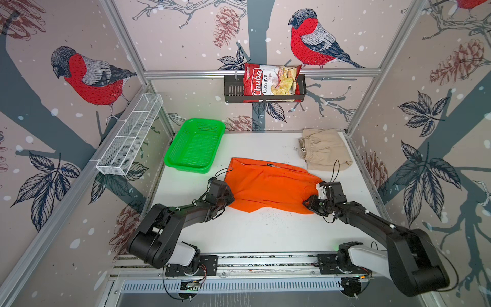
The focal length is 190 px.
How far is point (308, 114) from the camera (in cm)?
118.6
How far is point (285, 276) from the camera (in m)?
0.725
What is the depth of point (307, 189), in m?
0.934
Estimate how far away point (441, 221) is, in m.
0.667
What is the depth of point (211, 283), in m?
0.716
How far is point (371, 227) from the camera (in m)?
0.529
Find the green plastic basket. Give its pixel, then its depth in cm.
(195, 148), 115.0 cm
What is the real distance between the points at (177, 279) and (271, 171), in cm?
63.8
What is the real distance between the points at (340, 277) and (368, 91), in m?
0.919
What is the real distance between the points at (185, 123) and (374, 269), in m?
1.133
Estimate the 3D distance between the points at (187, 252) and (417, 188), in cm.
91.8
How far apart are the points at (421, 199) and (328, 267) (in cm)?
46.2
